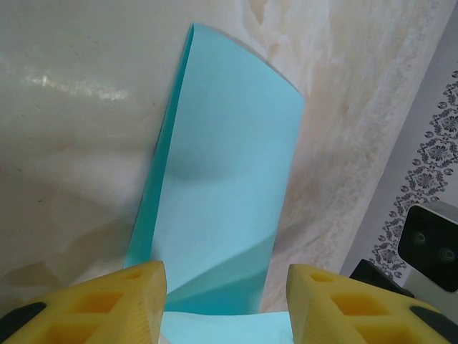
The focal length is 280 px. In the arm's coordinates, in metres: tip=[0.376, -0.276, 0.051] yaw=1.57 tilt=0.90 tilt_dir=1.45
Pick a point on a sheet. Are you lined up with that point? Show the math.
Sheet: pixel (225, 179)
Where the gripper would land if lowered vertically: (166, 236)
Error right in the image ≈ 0.037 m
Error up in the image ≈ 0.008 m
Image right, in the arm's axes = (cos(yaw), sin(yaw)) = (cos(1.57), sin(1.57)) = (0.001, 1.000)
Image up, in the arm's axes = (-sin(yaw), cos(yaw)) = (-1.000, 0.001)
Move = error right × image right + error up × image up = 0.037 × (0.001, 1.000) + 0.008 × (-1.000, 0.001) = (-0.008, 0.037) m
New position = tip + move = (0.376, -0.276) + (-0.008, 0.037) = (0.368, -0.239) m
Distance to move = √((-0.008)² + 0.037²) = 0.038 m
Lined up (within 0.02 m)? 0.038 ≥ 0.02, so no
